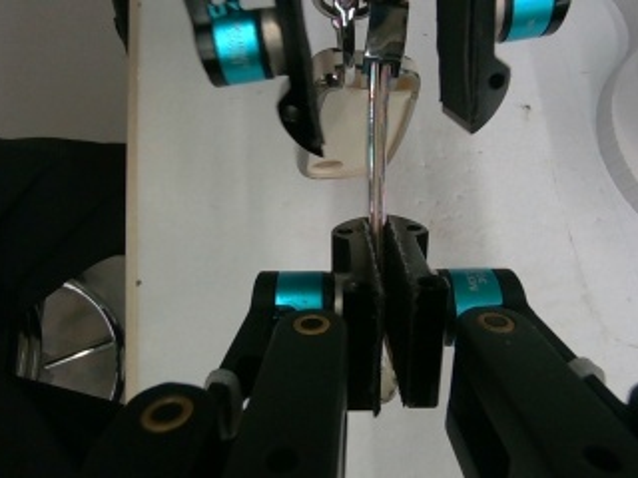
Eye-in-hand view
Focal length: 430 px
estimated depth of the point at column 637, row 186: 11 inches.
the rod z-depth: 4 inches.
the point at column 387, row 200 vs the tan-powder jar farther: No tan-powder jar in this image.
